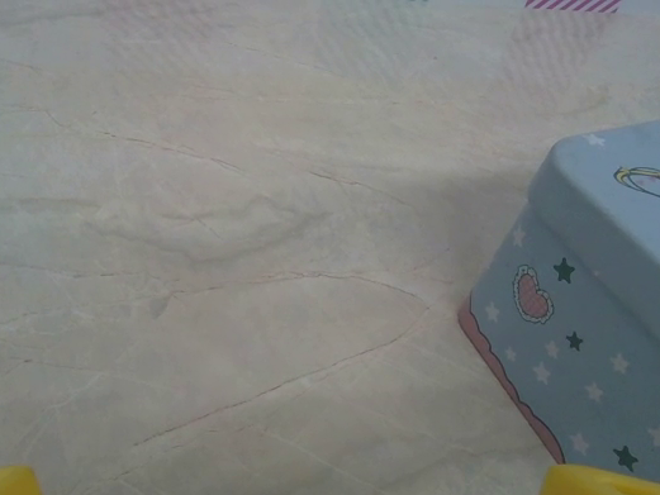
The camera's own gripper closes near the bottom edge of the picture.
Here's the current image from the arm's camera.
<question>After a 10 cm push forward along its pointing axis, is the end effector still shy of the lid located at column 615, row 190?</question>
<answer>no</answer>
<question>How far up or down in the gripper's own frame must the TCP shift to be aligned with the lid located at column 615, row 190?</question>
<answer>4.4 cm up</answer>
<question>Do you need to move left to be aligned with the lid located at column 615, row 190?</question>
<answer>no</answer>
